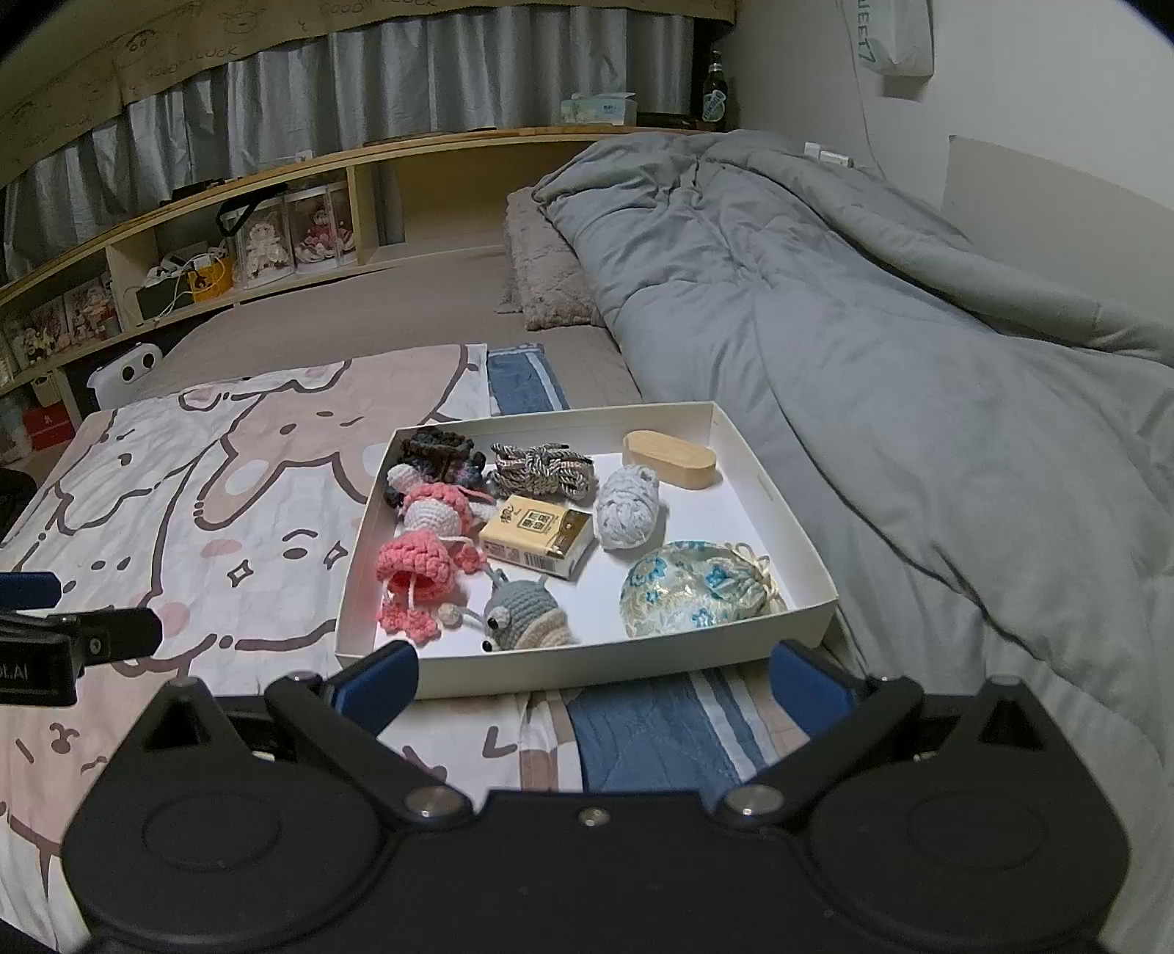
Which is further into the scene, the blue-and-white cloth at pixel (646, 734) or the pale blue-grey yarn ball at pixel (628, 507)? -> The pale blue-grey yarn ball.
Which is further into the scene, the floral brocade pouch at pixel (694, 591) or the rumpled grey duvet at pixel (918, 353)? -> The rumpled grey duvet.
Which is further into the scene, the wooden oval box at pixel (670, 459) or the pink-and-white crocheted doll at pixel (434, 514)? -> The wooden oval box.
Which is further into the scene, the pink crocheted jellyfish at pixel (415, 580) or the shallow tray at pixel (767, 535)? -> The shallow tray.
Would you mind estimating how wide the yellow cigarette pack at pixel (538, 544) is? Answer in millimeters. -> ~78 mm.
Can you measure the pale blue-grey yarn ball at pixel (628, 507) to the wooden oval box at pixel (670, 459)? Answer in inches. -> ~4.1 in.
